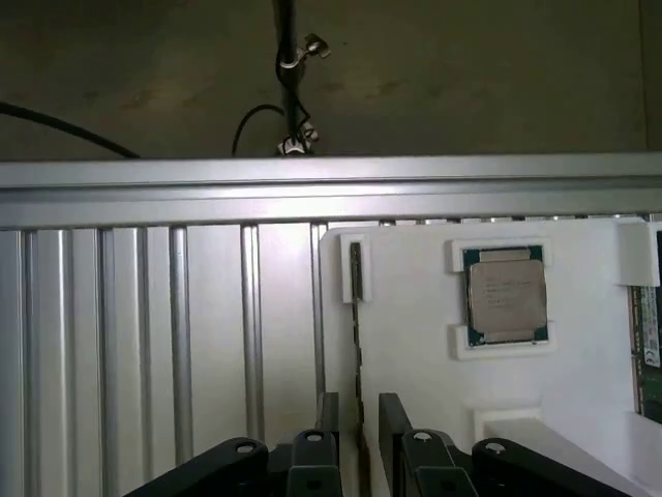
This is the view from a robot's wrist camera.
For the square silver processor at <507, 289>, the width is 4 centimetres.
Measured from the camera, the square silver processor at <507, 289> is 22 centimetres away.
